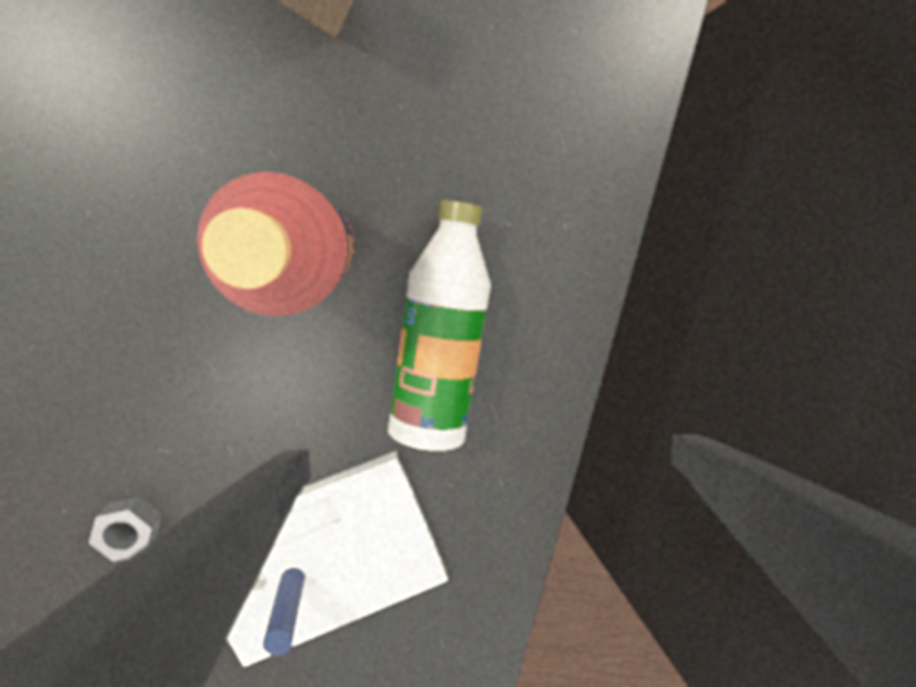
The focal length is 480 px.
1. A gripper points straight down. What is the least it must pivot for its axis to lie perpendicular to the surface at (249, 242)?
0°
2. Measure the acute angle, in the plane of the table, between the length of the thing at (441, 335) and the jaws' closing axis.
79°
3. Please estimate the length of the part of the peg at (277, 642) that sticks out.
6.7 cm
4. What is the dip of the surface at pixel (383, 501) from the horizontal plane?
0°
